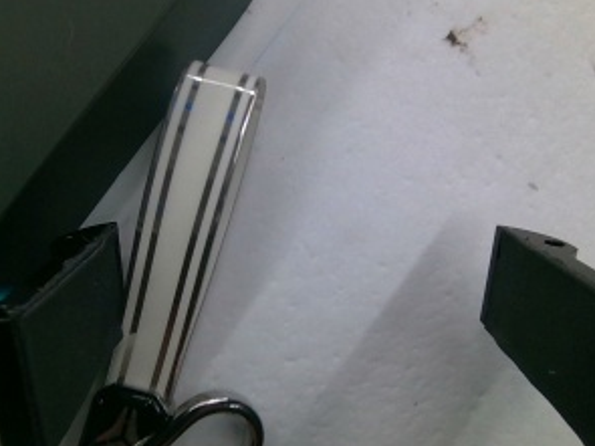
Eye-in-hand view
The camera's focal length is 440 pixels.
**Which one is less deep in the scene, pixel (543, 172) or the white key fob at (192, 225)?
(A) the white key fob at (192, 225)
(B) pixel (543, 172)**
(A)

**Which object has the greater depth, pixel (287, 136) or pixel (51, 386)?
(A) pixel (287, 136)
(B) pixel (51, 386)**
(A)

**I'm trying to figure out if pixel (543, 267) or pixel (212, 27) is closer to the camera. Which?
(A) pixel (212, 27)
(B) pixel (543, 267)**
(B)

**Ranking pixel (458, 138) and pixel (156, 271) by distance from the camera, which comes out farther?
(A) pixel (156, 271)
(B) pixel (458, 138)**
(B)

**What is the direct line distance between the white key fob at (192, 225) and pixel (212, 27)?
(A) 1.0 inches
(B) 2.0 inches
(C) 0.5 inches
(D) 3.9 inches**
(B)

